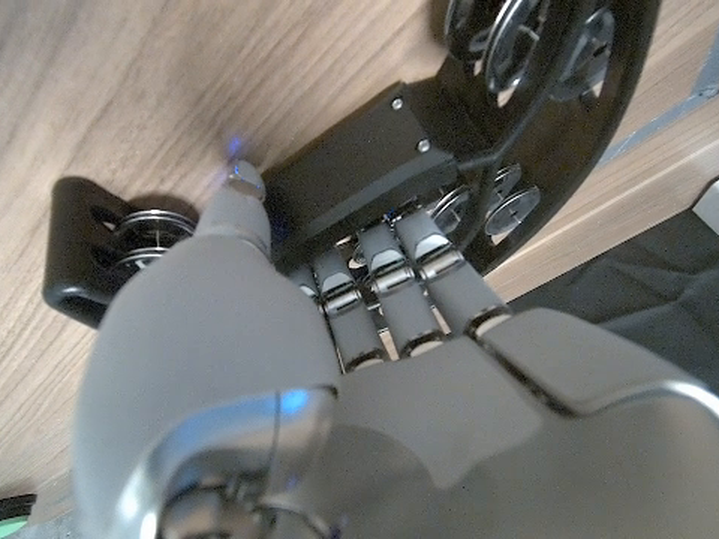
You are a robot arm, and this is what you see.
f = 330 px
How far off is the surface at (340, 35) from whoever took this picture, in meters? 0.116 m, roughly.
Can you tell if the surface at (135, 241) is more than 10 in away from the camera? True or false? False
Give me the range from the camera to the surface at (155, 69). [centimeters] The depth is 10.0 cm.
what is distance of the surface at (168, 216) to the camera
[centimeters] That's 13.0 cm.
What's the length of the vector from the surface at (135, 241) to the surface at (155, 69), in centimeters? About 5.8 cm, straight-line.
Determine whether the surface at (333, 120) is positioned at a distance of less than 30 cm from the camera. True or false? True
